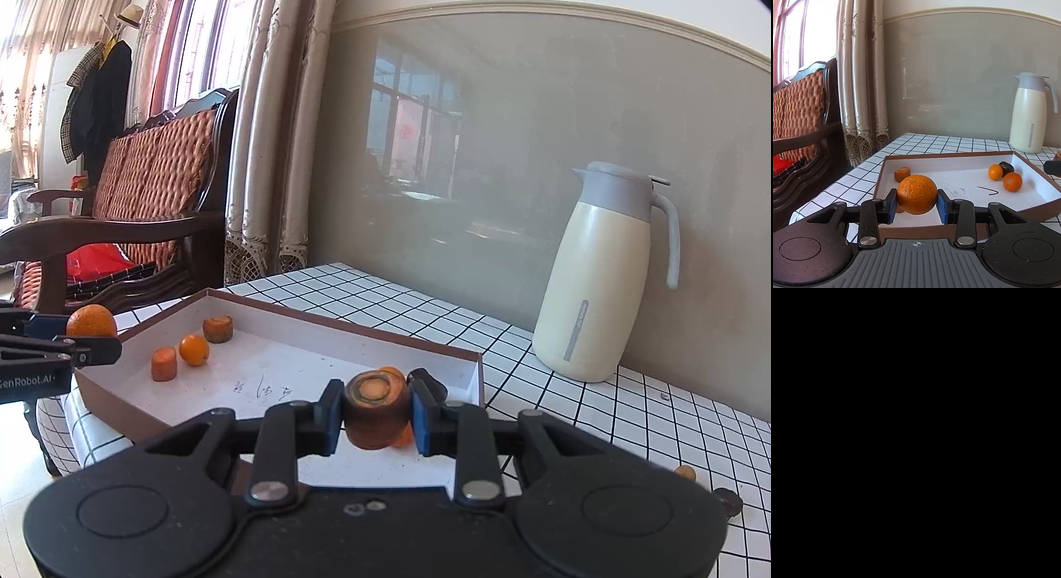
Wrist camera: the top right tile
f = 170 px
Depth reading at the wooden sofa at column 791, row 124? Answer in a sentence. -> From the lens, the wooden sofa at column 791, row 124 is about 79.7 cm away.
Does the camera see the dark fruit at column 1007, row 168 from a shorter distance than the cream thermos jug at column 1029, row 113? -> Yes
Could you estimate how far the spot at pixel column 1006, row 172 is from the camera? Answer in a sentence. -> From where the picture was taken, the spot at pixel column 1006, row 172 is about 34.1 cm away.
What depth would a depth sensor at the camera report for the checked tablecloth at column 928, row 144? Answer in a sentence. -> The range from the camera to the checked tablecloth at column 928, row 144 is 59.1 cm.
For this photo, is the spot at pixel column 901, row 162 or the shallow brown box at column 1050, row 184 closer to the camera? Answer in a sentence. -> Of the spot at pixel column 901, row 162 and the shallow brown box at column 1050, row 184, the shallower in depth is the shallow brown box at column 1050, row 184.
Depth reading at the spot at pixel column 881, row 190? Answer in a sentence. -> Seen from the camera, the spot at pixel column 881, row 190 lies at a depth of 29.0 cm.
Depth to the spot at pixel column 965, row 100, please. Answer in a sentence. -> The spot at pixel column 965, row 100 sits 64.0 cm from the camera.
